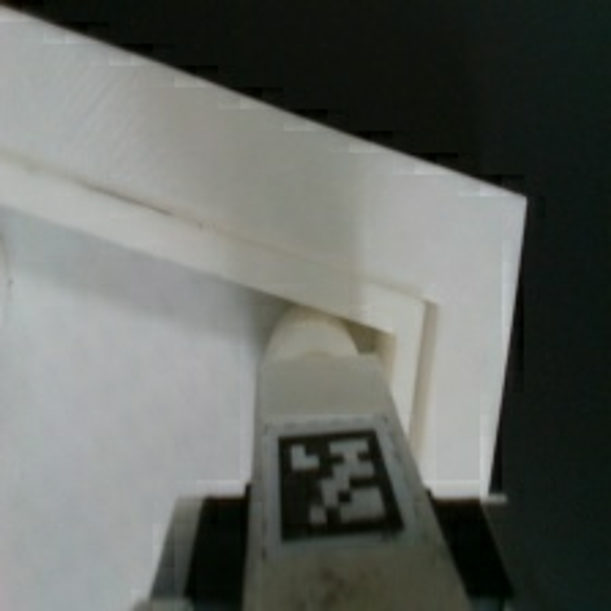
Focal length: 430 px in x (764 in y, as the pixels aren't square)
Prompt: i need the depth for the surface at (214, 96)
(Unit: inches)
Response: The camera is 4.2 in from the surface at (214, 96).

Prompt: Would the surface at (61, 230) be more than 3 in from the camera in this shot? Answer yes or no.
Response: yes

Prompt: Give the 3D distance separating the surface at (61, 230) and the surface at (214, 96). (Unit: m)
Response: Around 0.063 m, point to point.

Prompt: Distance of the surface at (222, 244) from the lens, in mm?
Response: Roughly 111 mm from the viewpoint.

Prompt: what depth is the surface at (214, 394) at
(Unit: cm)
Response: It's about 14.2 cm away.

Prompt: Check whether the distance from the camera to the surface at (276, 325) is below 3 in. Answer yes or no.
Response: no

